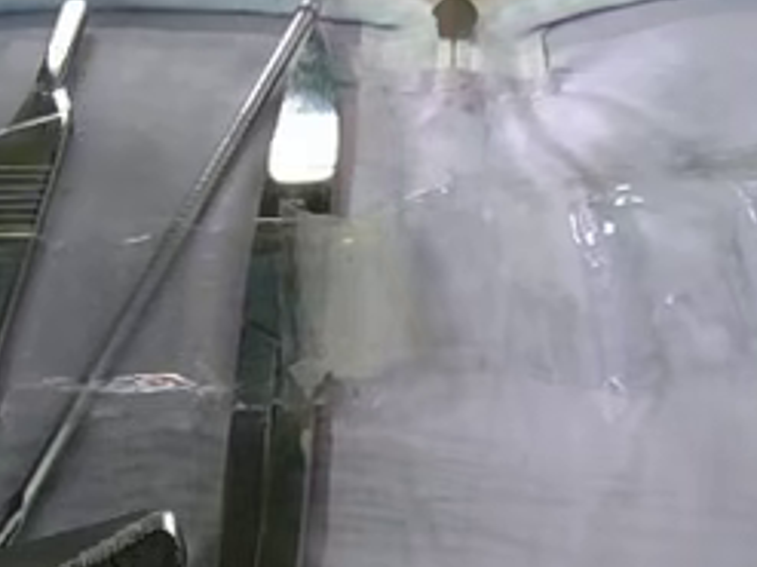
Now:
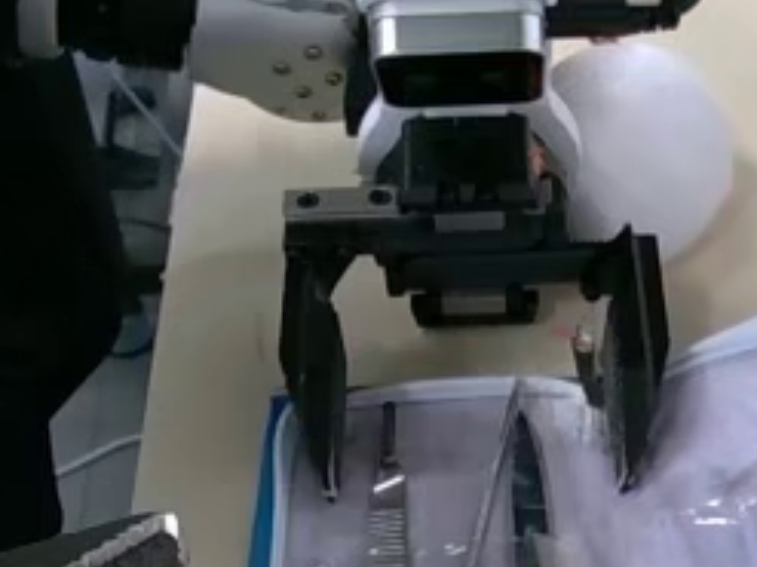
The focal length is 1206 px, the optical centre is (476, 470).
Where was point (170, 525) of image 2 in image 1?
on the gripper
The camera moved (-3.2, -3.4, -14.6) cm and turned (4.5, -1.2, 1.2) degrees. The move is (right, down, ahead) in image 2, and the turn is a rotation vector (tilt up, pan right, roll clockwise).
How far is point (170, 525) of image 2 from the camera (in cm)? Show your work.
Same point in image 1: it moves with the camera, so can't triangulate
Depth by eye ≈ 9.6 cm
